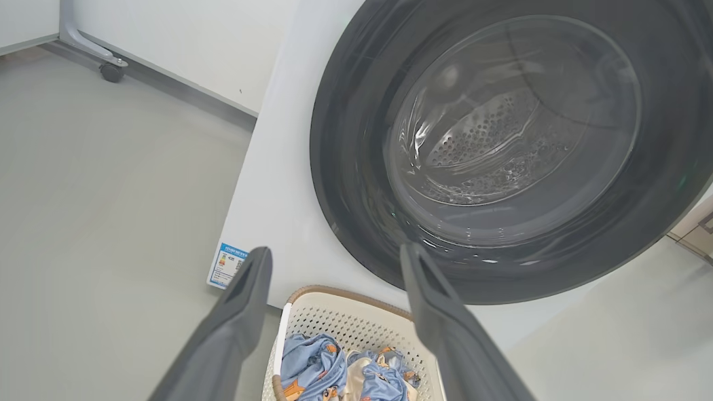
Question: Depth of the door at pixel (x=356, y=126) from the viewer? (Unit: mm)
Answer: 389 millimeters.

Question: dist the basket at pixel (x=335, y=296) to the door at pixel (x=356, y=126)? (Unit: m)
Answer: Around 0.290 meters.

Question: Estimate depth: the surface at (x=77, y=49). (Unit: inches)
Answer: About 34.7 inches.

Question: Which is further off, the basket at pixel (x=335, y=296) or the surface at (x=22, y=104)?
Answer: The surface at (x=22, y=104), by depth.

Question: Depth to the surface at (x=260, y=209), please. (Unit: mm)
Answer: Around 472 millimeters.

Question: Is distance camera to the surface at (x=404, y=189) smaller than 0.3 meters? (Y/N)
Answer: N

